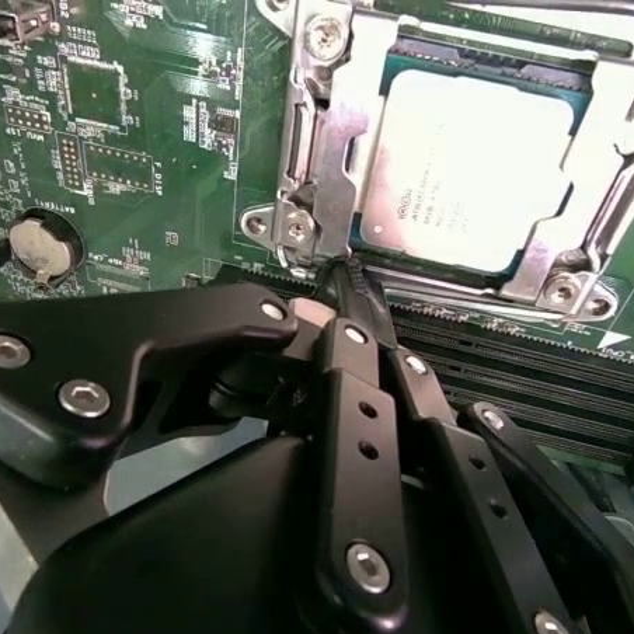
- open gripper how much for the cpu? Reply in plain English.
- Close to 4.4 cm.
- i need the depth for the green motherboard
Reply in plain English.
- Roughly 14.5 cm.
